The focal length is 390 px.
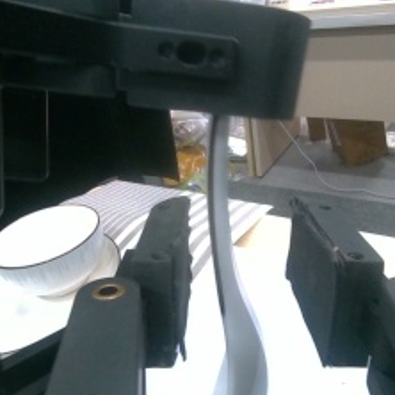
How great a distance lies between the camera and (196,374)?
31.4cm

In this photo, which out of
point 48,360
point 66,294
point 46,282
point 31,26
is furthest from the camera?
point 66,294

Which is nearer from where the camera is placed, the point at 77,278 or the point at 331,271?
the point at 331,271

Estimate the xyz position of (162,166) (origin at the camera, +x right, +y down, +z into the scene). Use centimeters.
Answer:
(-14.7, -13.3, 166.2)

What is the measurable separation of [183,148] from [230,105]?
7.238ft

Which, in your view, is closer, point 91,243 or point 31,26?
point 31,26

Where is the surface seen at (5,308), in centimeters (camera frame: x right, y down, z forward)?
(-20.2, 11.8, 41.1)

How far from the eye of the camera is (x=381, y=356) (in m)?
0.086

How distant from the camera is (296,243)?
11.8 cm

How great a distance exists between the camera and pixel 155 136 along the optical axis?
62.34 inches

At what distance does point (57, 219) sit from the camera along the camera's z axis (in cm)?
45.1

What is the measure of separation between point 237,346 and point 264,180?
185.1 cm

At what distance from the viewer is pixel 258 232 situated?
0.493m

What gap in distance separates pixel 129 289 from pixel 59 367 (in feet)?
0.079

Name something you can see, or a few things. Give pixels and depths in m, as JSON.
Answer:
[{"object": "handle", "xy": [226, 282], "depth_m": 0.083}]

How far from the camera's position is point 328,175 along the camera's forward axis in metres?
1.854

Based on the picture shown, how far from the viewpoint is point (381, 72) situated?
1.412 meters

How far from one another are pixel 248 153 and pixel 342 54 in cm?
62.8
